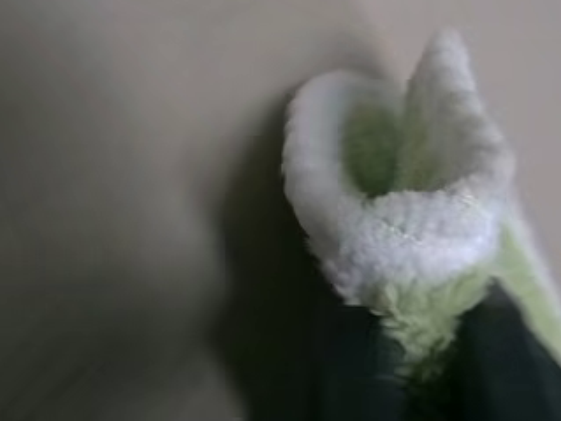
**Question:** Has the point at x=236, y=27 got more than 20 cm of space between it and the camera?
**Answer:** nope

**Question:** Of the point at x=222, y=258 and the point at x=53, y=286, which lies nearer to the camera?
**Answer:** the point at x=53, y=286

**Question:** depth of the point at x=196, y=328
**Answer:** 9.4 cm

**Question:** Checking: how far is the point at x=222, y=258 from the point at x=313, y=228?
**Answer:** 2.1 cm

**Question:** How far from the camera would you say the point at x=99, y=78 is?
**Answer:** 9.0 cm

